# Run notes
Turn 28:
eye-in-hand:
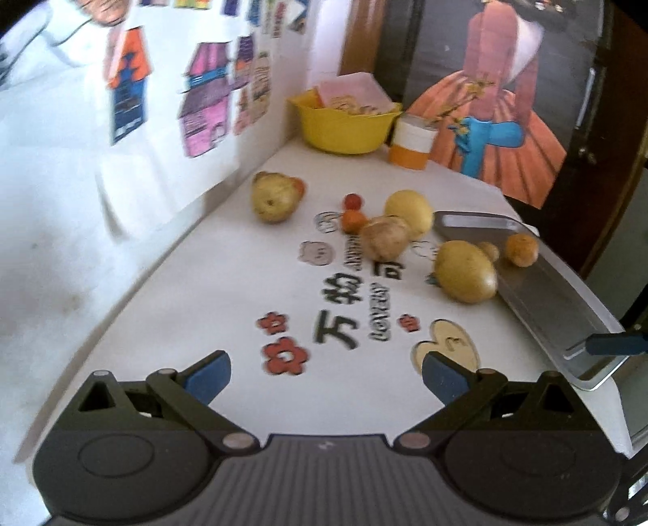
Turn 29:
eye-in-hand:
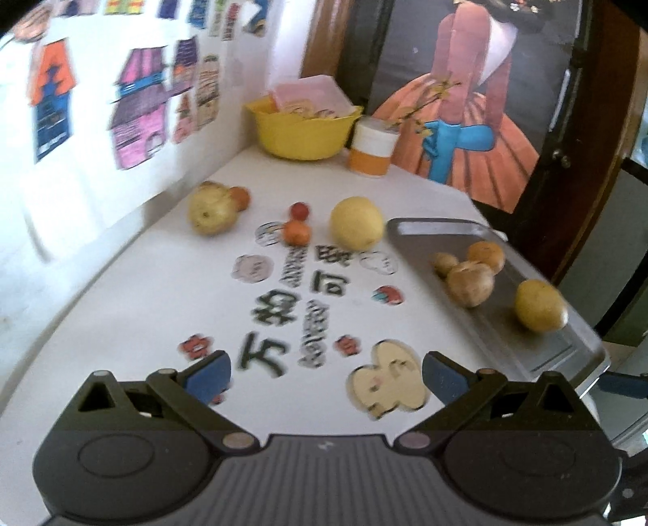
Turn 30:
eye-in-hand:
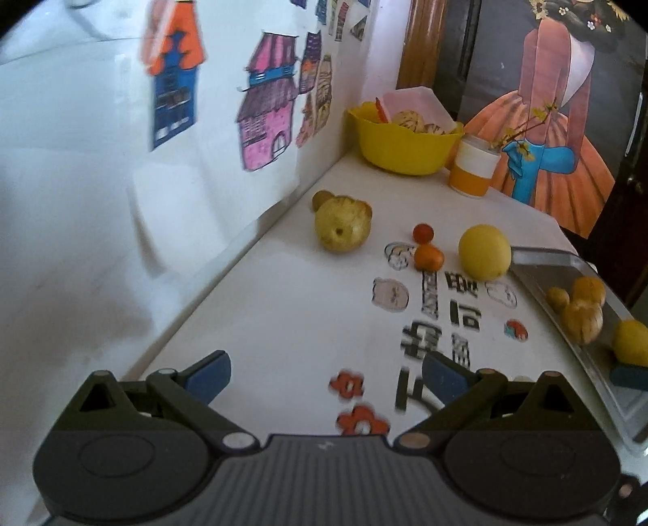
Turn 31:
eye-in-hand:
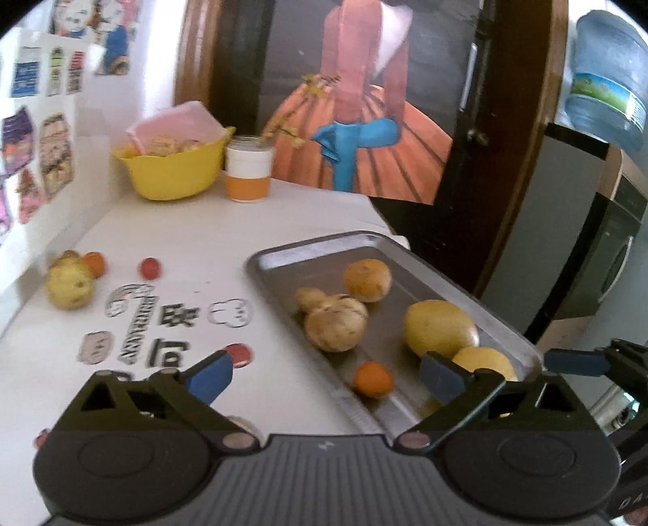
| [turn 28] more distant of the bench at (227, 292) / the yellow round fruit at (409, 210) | The yellow round fruit |
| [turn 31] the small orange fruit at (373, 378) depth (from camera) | 20cm |
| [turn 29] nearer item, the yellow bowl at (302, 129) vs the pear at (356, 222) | The pear |
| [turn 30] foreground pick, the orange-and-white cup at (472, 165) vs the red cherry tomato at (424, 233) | The red cherry tomato |
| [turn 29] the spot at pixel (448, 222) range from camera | 41cm |
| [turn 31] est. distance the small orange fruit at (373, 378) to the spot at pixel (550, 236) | 71cm |
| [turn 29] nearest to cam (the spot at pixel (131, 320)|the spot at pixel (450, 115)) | The spot at pixel (131, 320) |
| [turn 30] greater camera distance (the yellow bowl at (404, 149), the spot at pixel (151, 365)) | The yellow bowl at (404, 149) |
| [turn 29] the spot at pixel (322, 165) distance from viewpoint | 54cm |
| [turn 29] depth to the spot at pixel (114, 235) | 23cm |
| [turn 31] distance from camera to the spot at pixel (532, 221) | 68cm |
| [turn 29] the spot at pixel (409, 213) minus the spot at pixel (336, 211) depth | 14cm |
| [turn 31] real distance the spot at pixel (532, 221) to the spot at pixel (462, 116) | 40cm |
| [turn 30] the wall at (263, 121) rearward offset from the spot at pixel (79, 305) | 10cm |
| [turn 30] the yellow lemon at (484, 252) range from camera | 26cm |
